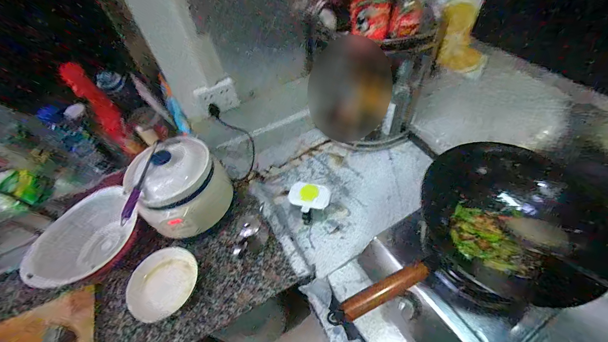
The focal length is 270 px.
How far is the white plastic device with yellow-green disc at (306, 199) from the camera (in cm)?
77.0
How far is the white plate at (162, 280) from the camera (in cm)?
69.3
